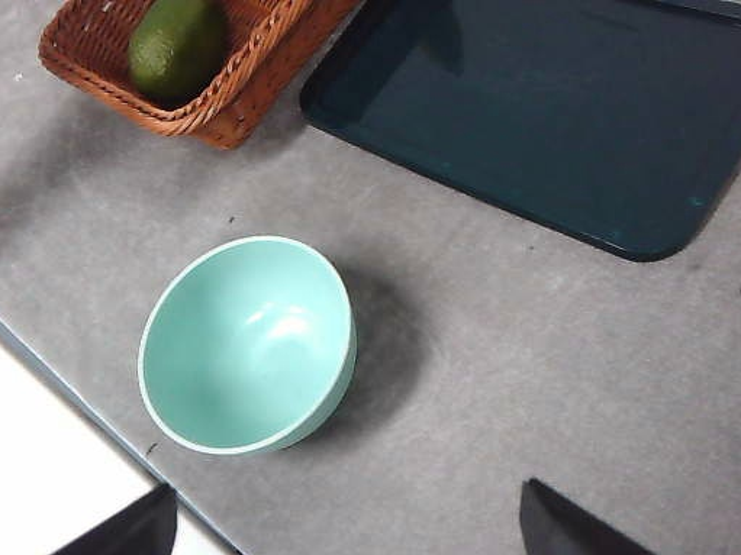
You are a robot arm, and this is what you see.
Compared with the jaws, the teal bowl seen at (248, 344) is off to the left.
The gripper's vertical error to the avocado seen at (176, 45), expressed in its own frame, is 100 mm up.
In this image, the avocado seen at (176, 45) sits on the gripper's left.
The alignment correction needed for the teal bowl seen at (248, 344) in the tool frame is 60 mm left and 68 mm down.
